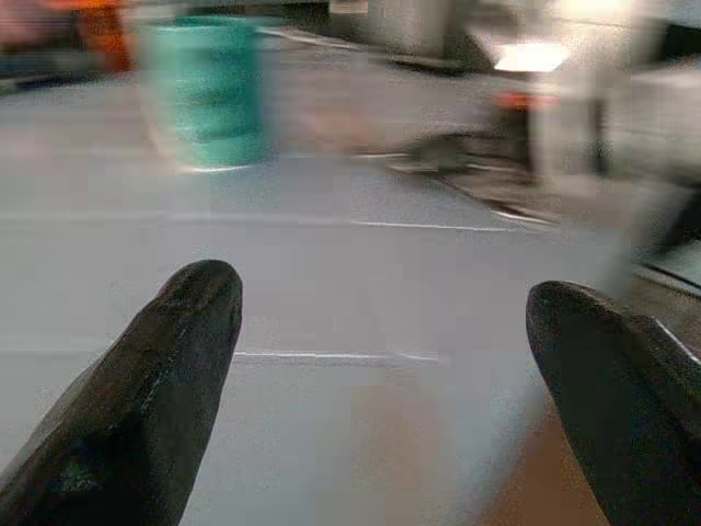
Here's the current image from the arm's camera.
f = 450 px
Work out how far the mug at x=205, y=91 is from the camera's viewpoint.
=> about 26.8 cm
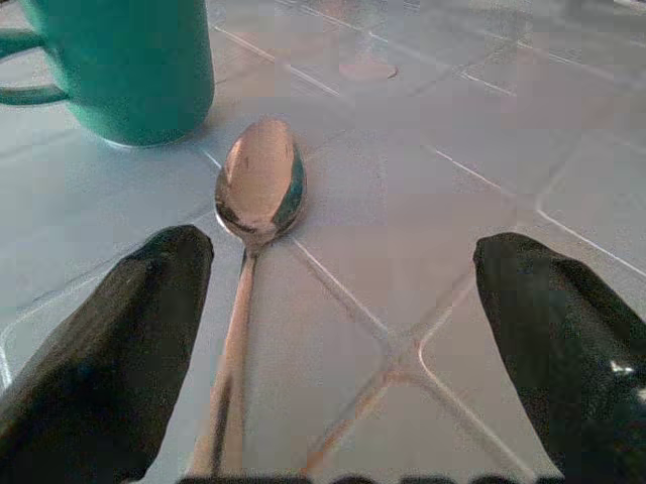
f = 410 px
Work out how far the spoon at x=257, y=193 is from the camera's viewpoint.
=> about 17.6 cm
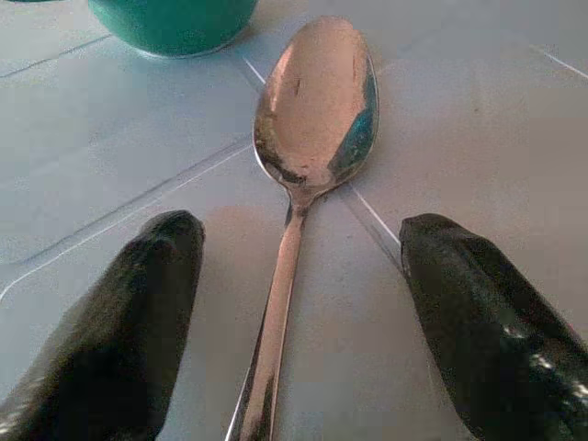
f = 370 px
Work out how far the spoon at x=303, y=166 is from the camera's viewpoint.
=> about 11.7 cm
